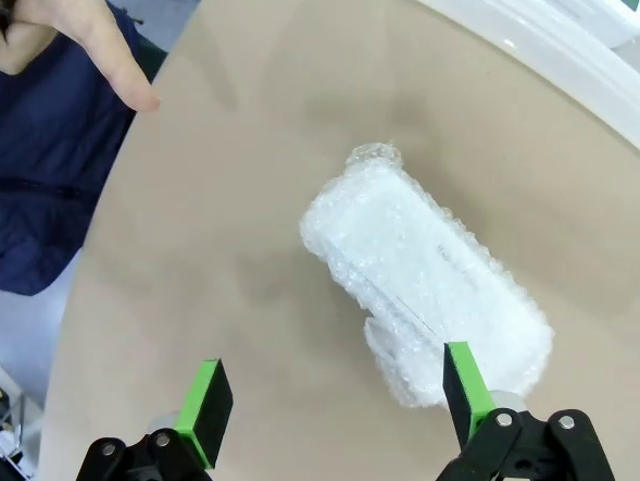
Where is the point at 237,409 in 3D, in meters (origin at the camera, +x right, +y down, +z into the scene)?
(-0.067, 0.135, 0.293)

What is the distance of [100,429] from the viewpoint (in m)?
0.32

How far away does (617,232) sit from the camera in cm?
23.5

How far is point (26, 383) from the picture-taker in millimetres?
1485

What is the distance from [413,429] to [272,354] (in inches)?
4.84

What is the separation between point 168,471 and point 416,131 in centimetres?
23.9

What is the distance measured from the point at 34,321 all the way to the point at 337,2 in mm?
1837

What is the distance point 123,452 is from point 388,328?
0.14 meters

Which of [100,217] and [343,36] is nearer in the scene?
[343,36]

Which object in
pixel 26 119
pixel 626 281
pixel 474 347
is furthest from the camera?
pixel 26 119

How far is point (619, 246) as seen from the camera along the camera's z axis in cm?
23.5

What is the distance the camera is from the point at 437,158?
0.830 feet

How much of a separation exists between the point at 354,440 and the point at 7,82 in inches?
16.42

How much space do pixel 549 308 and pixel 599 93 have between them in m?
0.15

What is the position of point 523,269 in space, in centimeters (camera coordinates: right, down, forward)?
(14.1, 2.0, 25.0)

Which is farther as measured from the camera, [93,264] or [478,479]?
[93,264]

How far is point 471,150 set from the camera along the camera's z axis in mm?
249

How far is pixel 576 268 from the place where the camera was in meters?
0.24

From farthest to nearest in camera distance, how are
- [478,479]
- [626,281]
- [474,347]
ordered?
[626,281], [474,347], [478,479]

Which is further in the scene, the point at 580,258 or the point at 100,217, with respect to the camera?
the point at 100,217

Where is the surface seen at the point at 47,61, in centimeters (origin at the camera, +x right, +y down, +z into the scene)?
(-24.7, -16.3, 27.0)

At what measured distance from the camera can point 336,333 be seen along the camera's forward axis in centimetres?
27.5

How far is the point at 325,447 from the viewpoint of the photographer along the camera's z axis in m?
0.28
